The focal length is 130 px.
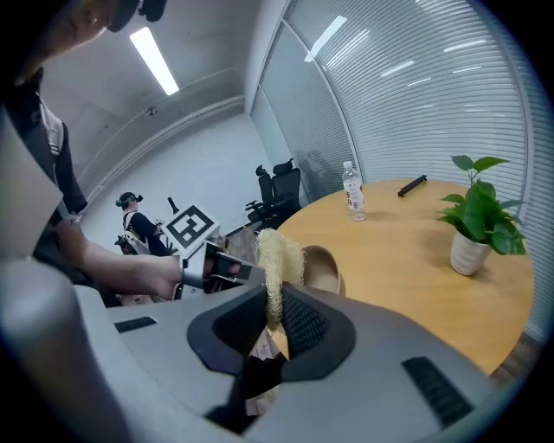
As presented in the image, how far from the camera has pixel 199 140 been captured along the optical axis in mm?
2643

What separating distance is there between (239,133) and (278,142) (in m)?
1.36

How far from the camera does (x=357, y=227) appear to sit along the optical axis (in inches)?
16.84

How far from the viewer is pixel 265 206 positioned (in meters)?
1.97

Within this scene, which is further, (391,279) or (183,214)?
(391,279)

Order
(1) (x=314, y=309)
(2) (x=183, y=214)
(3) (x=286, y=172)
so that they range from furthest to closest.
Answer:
1. (3) (x=286, y=172)
2. (2) (x=183, y=214)
3. (1) (x=314, y=309)

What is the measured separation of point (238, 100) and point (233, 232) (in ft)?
10.77

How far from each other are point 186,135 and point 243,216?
2578 millimetres

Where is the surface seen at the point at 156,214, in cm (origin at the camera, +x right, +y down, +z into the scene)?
(-322.0, -12.3, 274.5)

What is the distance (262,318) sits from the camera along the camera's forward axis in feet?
0.29

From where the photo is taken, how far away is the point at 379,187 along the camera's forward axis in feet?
2.07

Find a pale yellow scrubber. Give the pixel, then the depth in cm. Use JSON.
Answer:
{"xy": [275, 255], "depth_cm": 10.5}

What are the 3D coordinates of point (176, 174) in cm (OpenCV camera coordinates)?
(-251.3, -111.2, 268.7)

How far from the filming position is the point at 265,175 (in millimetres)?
2423

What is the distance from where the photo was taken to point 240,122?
9.016ft

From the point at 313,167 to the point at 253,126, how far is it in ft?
7.59

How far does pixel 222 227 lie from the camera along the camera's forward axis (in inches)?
126.94

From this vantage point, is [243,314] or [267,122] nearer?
[243,314]
